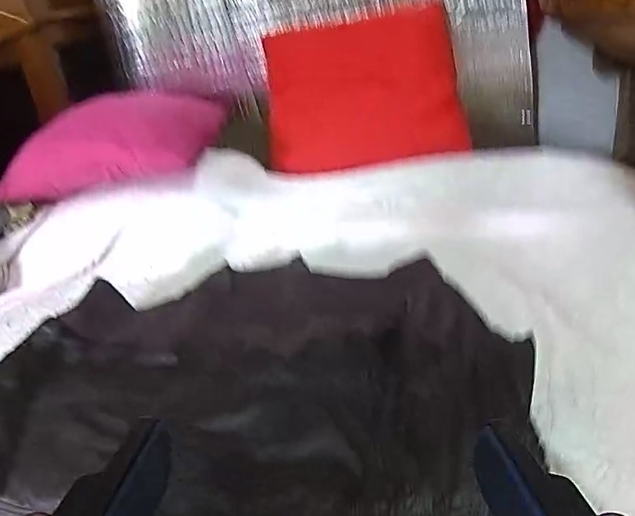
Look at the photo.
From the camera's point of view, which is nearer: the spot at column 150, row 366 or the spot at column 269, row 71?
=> the spot at column 150, row 366
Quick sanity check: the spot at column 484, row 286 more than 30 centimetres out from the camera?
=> yes
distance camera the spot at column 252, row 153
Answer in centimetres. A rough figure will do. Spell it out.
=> one hundred twenty-two centimetres
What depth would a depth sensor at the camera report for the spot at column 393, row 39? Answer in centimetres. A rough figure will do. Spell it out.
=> ninety-nine centimetres
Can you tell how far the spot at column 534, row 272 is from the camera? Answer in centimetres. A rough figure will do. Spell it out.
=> fifty-four centimetres
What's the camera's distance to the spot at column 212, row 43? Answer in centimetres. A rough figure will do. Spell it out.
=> one hundred eleven centimetres
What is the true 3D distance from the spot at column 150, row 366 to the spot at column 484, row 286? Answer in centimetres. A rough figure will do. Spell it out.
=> thirty-six centimetres
